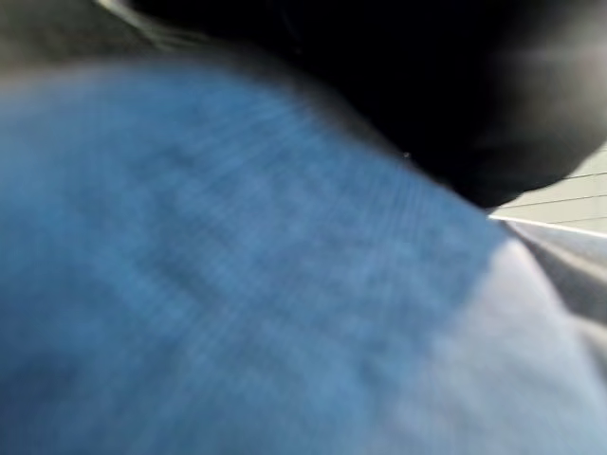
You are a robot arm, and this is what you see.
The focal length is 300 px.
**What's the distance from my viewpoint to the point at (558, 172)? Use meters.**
Roughly 0.066 m.

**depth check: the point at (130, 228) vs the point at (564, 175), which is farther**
The point at (564, 175).

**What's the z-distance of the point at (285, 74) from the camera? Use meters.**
Roughly 0.062 m.

